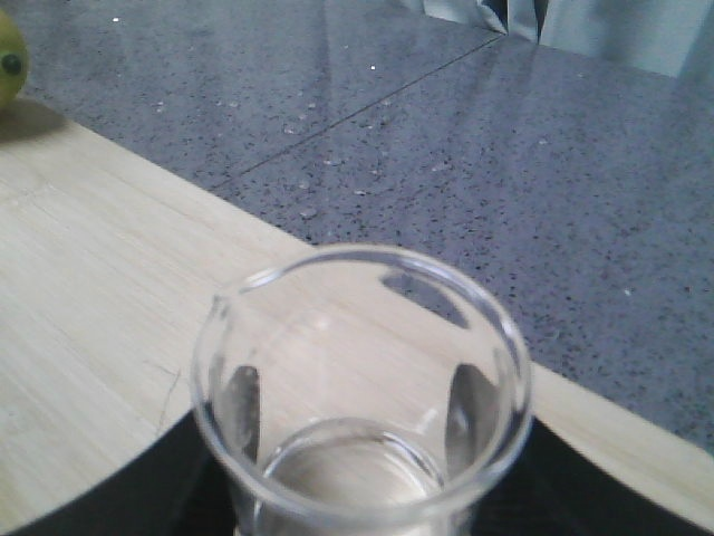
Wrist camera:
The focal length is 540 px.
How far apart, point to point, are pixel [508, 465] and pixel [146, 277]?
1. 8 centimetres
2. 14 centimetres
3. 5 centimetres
2

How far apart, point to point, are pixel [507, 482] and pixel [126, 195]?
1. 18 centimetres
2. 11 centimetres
1

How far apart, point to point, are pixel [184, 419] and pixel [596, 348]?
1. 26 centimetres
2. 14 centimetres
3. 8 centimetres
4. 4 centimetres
2

